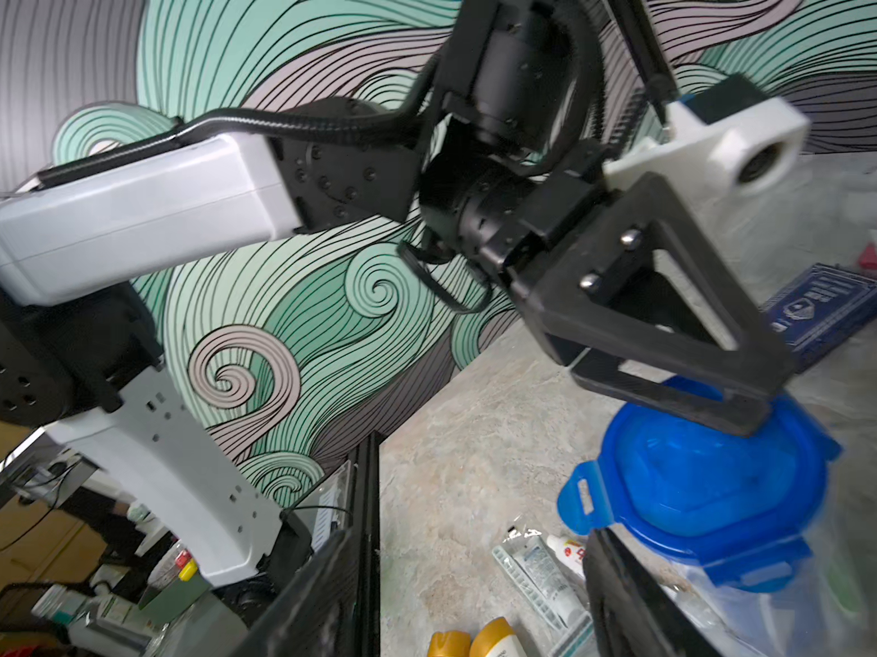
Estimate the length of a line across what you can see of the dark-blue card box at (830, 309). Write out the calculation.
Real size ≈ 6.5 cm
Edge pixels: (802, 272), (850, 335)
Apparent size = √((850 - 802)² + (335 - 272)²) = 79 px
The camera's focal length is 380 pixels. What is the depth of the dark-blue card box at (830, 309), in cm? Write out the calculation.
Distance = focal length × real size / apparent size = 380 × 6.5 / 79 = 31.3 cm
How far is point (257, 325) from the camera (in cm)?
62.0
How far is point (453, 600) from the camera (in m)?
0.367
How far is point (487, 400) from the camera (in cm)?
55.7
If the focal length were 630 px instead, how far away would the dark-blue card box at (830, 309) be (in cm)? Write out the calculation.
Distance = focal length × real size / apparent size = 630 × 6.5 / 79 = 51.8 cm
